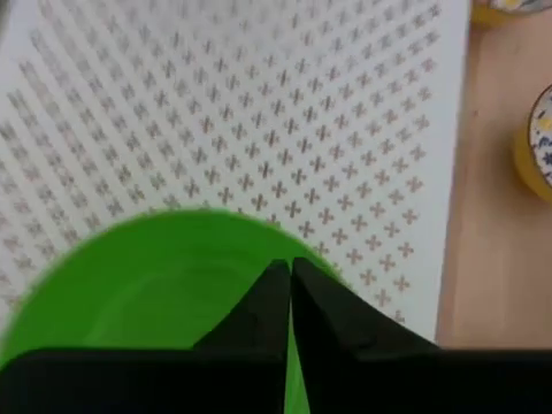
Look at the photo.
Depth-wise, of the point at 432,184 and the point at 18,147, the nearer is the point at 18,147.
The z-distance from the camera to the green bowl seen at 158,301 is 16.4 cm.
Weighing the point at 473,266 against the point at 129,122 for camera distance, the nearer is the point at 129,122.
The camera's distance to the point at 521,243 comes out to 37.4 cm.
